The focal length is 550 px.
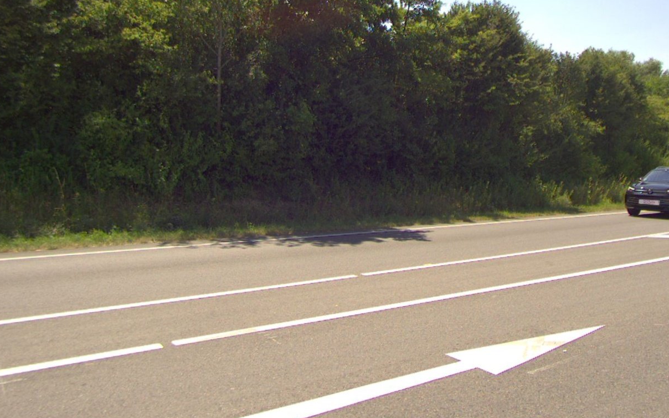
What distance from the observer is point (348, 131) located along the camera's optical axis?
1714 centimetres

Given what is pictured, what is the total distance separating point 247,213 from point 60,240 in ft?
17.6

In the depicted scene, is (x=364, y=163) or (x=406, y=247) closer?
(x=406, y=247)

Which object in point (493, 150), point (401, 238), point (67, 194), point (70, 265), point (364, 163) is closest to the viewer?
point (70, 265)

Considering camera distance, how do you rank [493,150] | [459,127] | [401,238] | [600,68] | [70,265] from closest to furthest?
[70,265] < [401,238] < [459,127] < [493,150] < [600,68]

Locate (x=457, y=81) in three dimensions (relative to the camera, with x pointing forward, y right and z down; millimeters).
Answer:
(20967, 4766, -4752)

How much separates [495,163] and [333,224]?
11425 millimetres

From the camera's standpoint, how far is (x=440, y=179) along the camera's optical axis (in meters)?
20.2

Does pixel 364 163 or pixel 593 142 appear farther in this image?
pixel 593 142

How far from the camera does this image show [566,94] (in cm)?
2814

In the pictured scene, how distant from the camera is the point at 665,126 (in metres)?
39.4

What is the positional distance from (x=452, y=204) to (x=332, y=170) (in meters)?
4.65

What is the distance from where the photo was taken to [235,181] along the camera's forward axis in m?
14.9

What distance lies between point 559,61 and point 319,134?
16920mm

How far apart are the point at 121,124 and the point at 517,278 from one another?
9066mm

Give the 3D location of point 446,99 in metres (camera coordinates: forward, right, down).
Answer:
(21.29, 4.40, -4.13)

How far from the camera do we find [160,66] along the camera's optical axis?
44.1 feet

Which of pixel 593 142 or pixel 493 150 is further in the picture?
pixel 593 142

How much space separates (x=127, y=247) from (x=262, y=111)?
6.67 m

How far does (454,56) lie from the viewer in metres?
21.1

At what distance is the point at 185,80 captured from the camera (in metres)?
13.2

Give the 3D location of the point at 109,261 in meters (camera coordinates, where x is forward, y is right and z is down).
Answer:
(7.85, -3.23, 0.71)

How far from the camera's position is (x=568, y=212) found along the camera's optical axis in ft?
57.6
